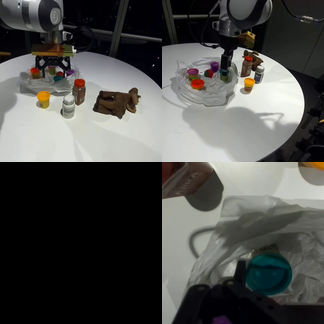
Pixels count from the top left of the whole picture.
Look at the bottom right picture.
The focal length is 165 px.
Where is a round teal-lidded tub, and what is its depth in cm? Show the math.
Position in the image: (268, 274)
Edges: (259, 248), (275, 294)
Apparent size = √((275 − 259)² + (294 − 248)²) = 49 px
Physical size ≈ 5.4 cm
Distance = focal length × physical size / apparent size = 165 × 5.4 / 49 = 18.2 cm
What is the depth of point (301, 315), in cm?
8.7
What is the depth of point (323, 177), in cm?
19.7
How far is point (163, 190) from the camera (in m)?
0.121
